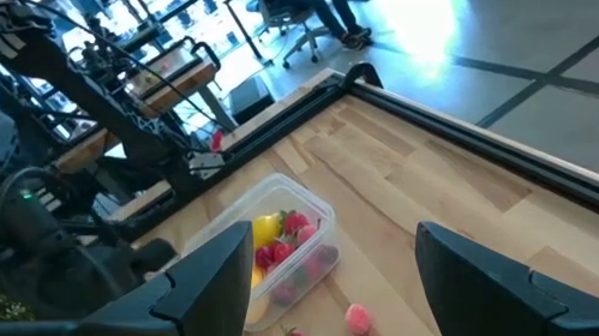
**Question:** whether the spot at 249,145 is farther from the viewer than the spot at 34,309
Answer yes or no.
**Answer:** Yes

**Question:** The spot at 112,178 or the spot at 469,187, which one's closer?
**Answer:** It's the spot at 469,187.

**Question:** Tell me the distance between the camera and the spot at 251,19.
**Answer:** Its depth is about 155.0 inches.

**Question:** How far does the spot at 288,3 lie from the point of view of this shot?
**Answer:** About 133.6 inches.

